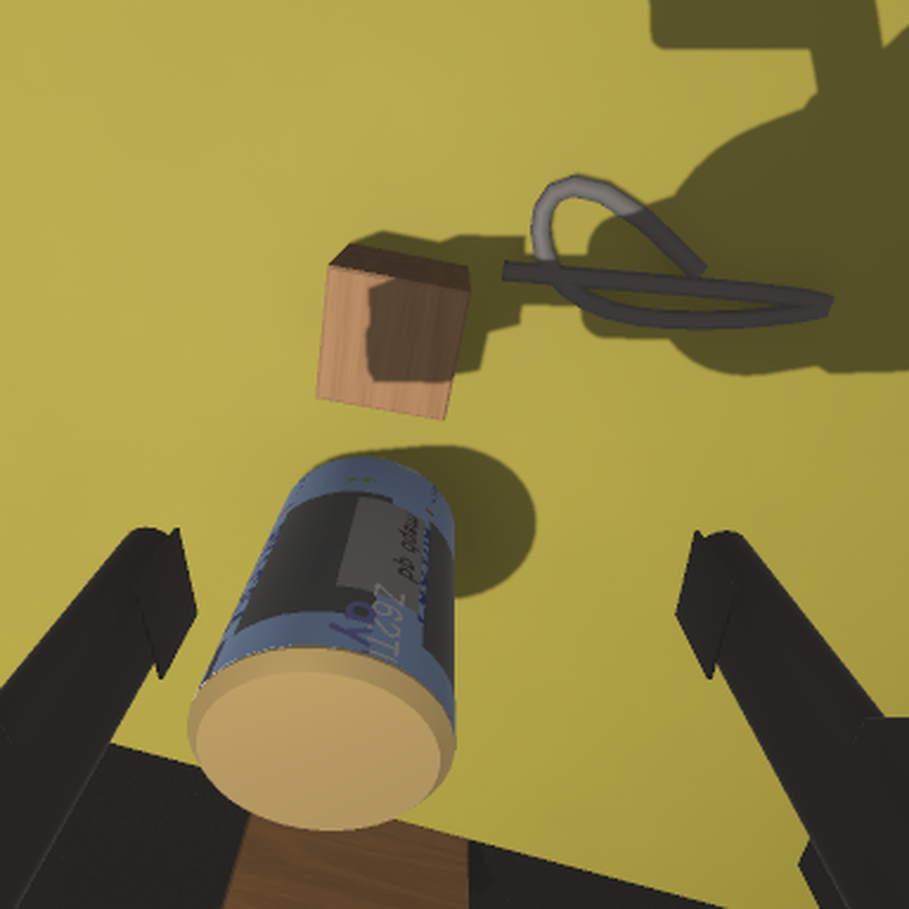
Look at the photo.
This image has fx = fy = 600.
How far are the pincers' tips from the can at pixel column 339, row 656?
6.3 cm.
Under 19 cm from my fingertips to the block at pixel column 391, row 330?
Yes.
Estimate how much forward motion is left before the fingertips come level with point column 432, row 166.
13.4 cm.
